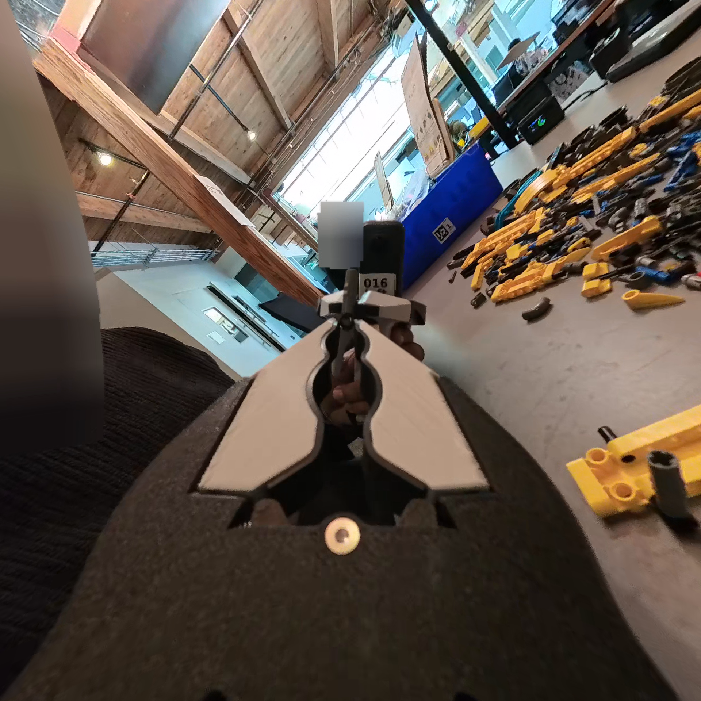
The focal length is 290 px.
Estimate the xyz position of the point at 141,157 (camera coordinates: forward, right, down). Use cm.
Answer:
(179.2, -127.2, -117.8)

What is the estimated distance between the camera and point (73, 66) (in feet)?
5.301

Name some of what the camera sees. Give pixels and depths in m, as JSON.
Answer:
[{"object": "yellow bracket", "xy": [625, 466], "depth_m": 0.115}, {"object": "dark grey cross-shaped rod", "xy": [351, 292], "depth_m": 0.158}, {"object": "dark tube", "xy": [667, 485], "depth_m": 0.086}]

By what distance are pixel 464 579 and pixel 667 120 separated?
1.358 feet

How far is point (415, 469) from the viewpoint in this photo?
0.068m

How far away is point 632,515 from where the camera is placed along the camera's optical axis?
10.4 centimetres

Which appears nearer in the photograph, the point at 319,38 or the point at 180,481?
the point at 180,481

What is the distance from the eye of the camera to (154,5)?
1736mm

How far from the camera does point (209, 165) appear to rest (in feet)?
14.788

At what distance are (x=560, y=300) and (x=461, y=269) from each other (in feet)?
0.764

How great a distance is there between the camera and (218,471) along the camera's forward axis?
0.067m

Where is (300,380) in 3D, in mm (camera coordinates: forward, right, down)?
(94, -16, 10)

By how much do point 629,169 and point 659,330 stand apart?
21.0 cm

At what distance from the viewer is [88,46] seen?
1741 millimetres

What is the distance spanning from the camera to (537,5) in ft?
14.384

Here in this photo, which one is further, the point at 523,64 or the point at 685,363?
the point at 523,64

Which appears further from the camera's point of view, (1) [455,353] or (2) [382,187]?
(2) [382,187]

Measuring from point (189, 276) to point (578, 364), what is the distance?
17.859 ft
